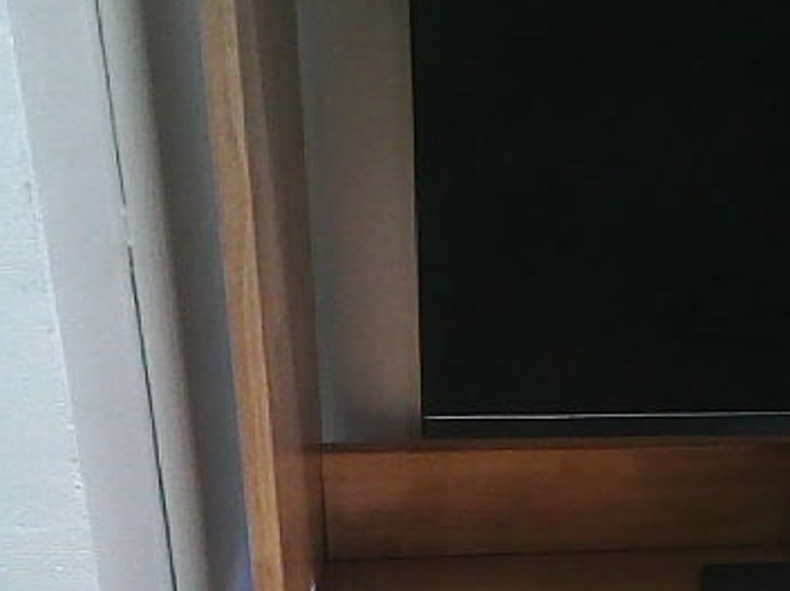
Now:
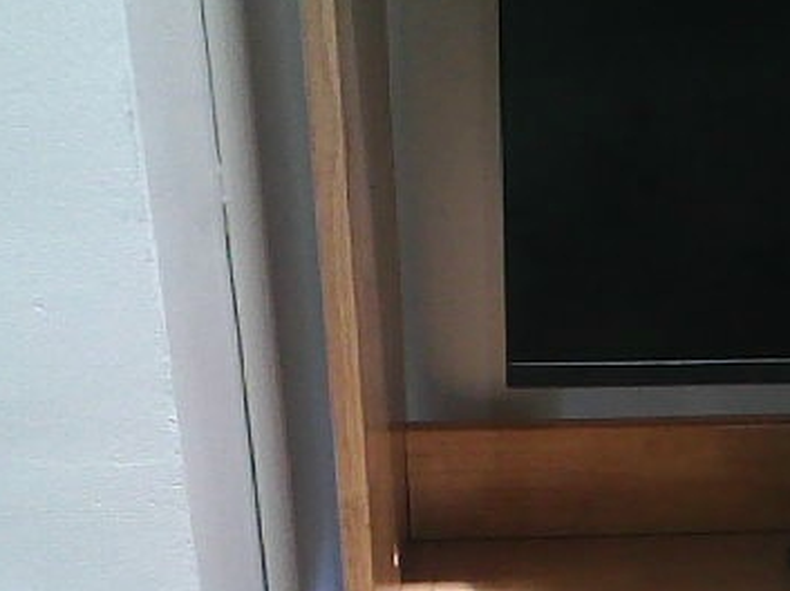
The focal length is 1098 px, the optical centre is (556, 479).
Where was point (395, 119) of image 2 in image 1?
[306, 139]
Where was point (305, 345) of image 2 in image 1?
[216, 366]
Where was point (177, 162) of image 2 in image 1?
[78, 220]
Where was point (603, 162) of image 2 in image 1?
[518, 219]
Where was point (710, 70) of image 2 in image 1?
[625, 131]
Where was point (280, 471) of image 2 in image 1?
[192, 501]
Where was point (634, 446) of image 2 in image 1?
[550, 469]
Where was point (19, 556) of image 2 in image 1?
out of view
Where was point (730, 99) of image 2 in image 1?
[645, 160]
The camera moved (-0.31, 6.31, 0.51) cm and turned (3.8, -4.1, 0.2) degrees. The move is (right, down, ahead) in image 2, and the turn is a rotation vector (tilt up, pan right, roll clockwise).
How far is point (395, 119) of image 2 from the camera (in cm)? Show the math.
In image 1: (306, 139)
Lens distortion: small
Without the rotation = (306, 139) rotated by (-3.8, 4.1, -0.2) degrees = (390, 222)
Shift in y = 222 - 119 = 103 px
Pixels from centre = 222 - 479 = -257 px
Depth = (focal length * move down - pixels from centre * move ahead) / shift = (1098 * 6.31 - (-257) * 0.51) / 103 = (6928.38 - (-131.07)) / 103 = 7059.45 / 103 = 68.5 cm
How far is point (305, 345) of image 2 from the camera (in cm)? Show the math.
In image 1: (216, 366)
Lens distortion: small
Without the rotation = (216, 366) rotated by (-3.8, 4.1, -0.2) degrees = (301, 442)
Shift in y = 442 - 345 = 97 px
Pixels from centre = 442 - 479 = -37 px
Depth = (focal length * move down - pixels from centre * move ahead) / shift = (1098 * 6.31 - (-37) * 0.51) / 97 = (6928.38 - (-18.87)) / 97 = 6947.25 / 97 = 71.6 cm
